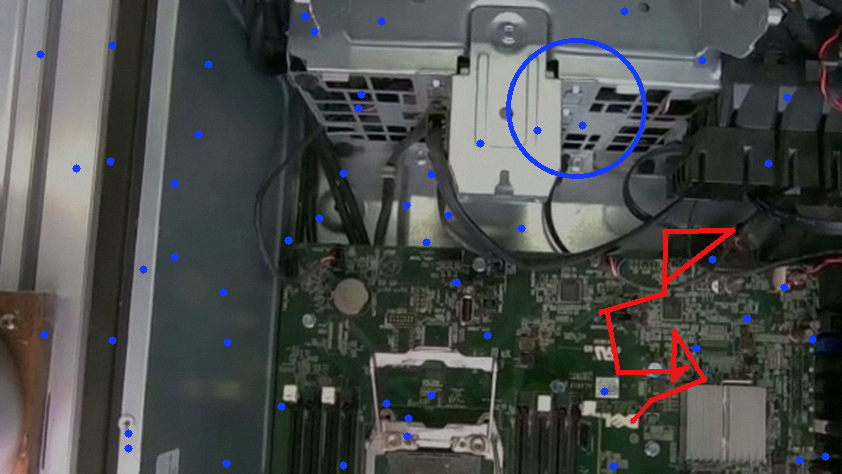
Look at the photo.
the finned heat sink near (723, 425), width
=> 1.8 inches
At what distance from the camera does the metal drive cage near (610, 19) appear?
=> 10.0 inches
